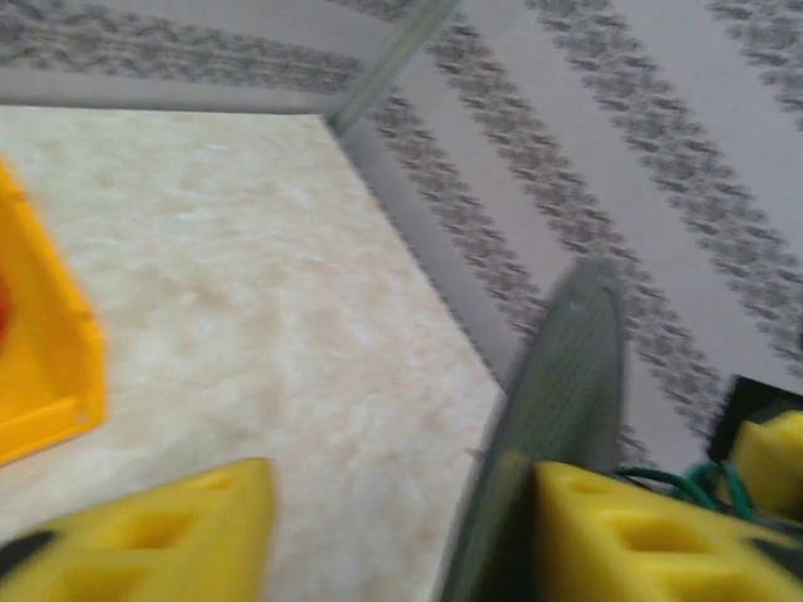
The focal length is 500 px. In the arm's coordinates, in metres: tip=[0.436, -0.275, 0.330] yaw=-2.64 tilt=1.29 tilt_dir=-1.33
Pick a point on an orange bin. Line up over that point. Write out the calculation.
Orange bin: at (38, 364)
Going straight down, the gripper lands at: (397, 485)
Offset right in the picture ~ -0.065 m
Offset up in the picture ~ 0.156 m
Picture right, in the arm's axes = (cos(yaw), sin(yaw)) = (cos(-2.64), sin(-2.64)) = (-0.877, -0.481)
Picture up, in the arm's axes = (-sin(yaw), cos(yaw)) = (0.481, -0.877)
Move = offset right * picture right + offset up * picture up = -0.065 * (-0.877, -0.481) + 0.156 * (0.481, -0.877) = (0.132, -0.106) m
Target = tip + move = (0.436, -0.275) + (0.132, -0.106) = (0.568, -0.381) m
Length of the move = sqrt(0.132**2 + (-0.106)**2) = 0.169 m
Already lined up (within 0.02 m)? 0.169 >= 0.02, so no
